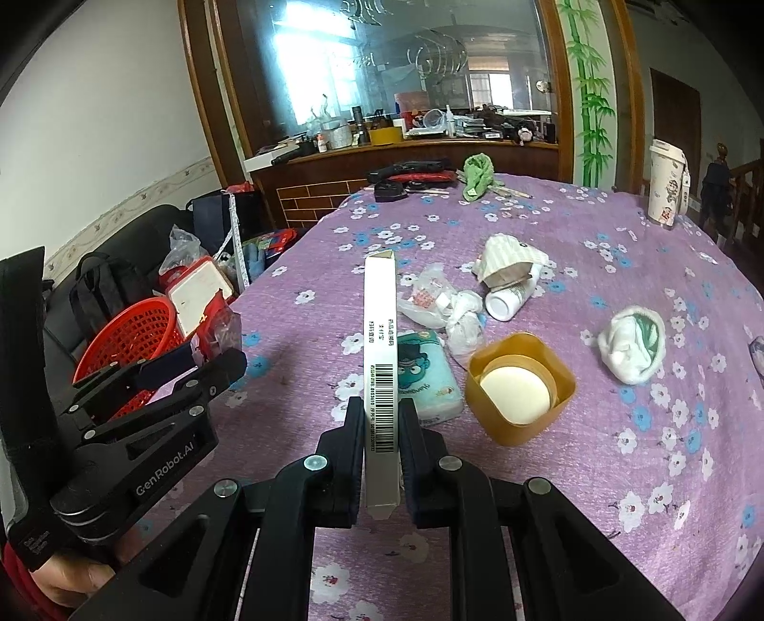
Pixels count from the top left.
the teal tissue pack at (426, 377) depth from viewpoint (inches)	7.8
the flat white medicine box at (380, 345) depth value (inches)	4.8
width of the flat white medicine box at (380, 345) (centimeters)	1.4
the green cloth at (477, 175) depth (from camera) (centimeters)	52.2
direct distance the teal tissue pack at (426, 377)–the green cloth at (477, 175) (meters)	0.509
